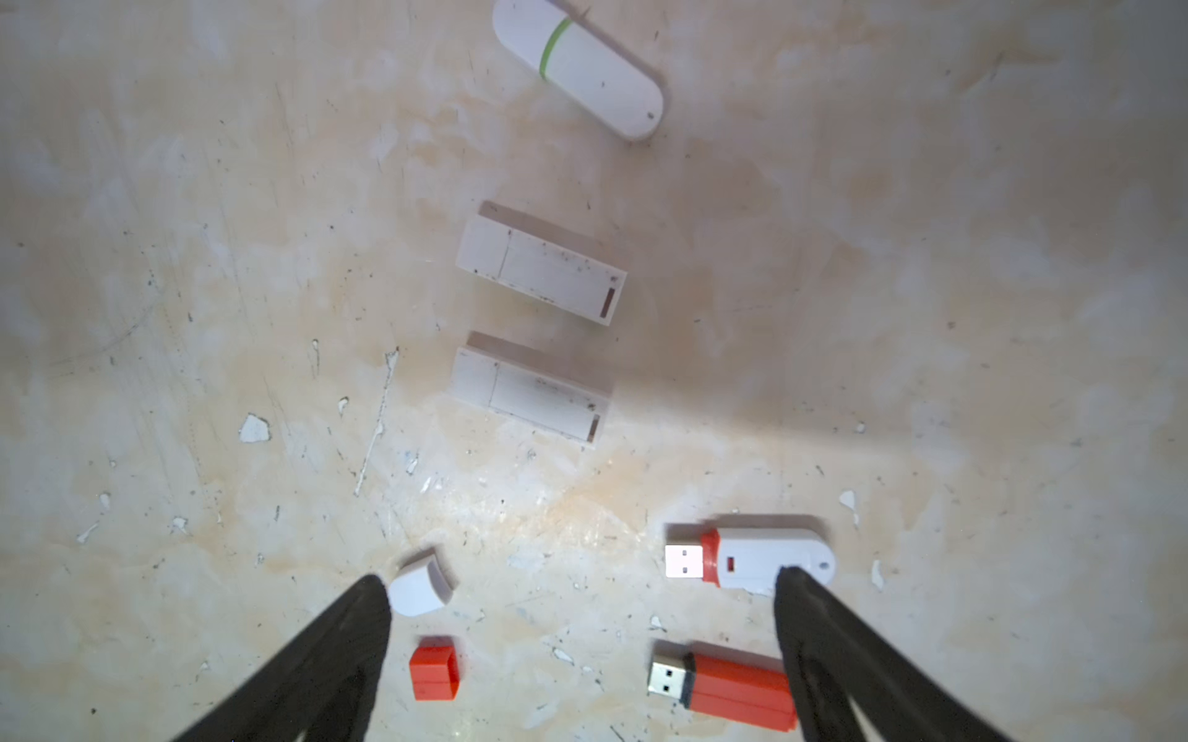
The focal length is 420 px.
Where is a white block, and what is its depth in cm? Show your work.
Location: (517, 251)
Edges: (464, 230), (621, 291)
Size in pixels = √((621 - 464)² + (291 - 230)²) = 168 px
Real size ≈ 5.6 cm
Distance from the camera = focal length · real size / size in pixels = 420 · 5.6 / 168 = 14.0 cm
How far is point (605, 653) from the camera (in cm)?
16.2
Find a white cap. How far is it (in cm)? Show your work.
Location: (418, 591)
Edges: (406, 566), (427, 612)
Size in pixels = √((427 - 406)² + (612 - 566)²) = 51 px
Real size ≈ 1.9 cm
Distance from the camera = focal length · real size / size in pixels = 420 · 1.9 / 51 = 15.6 cm
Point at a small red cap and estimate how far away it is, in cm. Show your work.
Location: (435, 660)
Edges: (410, 673), (458, 672)
Size in pixels = √((458 - 410)² + (673 - 672)²) = 48 px
Real size ≈ 1.9 cm
Distance from the camera = focal length · real size / size in pixels = 420 · 1.9 / 48 = 16.6 cm
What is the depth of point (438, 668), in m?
0.162
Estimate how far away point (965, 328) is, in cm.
13.3
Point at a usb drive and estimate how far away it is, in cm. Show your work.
Location: (740, 558)
Edges: (665, 561), (835, 561)
Size in pixels = 835 - 665 = 170 px
Real size ≈ 5.6 cm
Distance from the camera = focal length · real size / size in pixels = 420 · 5.6 / 170 = 13.8 cm
